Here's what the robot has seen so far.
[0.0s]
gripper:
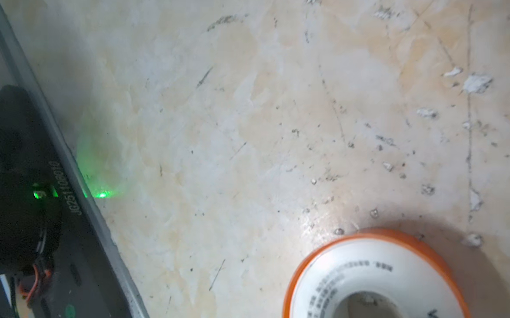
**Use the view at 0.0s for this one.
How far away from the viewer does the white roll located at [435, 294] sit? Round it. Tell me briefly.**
Around 8 cm.

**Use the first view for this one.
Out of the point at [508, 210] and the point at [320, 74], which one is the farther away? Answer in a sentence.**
That's the point at [320, 74].

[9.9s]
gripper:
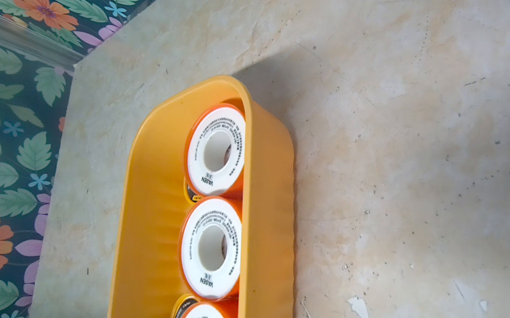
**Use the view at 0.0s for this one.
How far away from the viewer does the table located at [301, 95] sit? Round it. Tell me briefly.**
Maybe 14 cm.

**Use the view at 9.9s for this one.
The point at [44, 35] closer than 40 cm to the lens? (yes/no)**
No

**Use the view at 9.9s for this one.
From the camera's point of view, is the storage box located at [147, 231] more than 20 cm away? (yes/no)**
Yes

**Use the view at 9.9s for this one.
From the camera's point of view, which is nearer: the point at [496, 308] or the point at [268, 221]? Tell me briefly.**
The point at [496, 308], by the look of it.

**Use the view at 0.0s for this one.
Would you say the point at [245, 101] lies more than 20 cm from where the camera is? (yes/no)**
No

